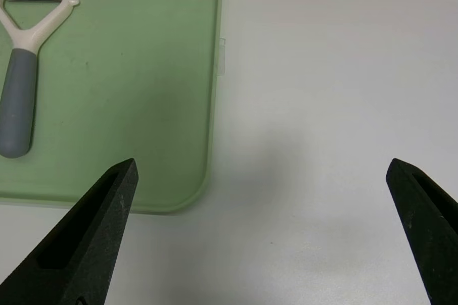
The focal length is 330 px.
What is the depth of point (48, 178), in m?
0.259
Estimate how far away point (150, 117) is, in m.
0.258
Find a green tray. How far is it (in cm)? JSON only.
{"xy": [134, 100], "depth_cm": 26.0}
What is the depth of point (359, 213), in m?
0.243
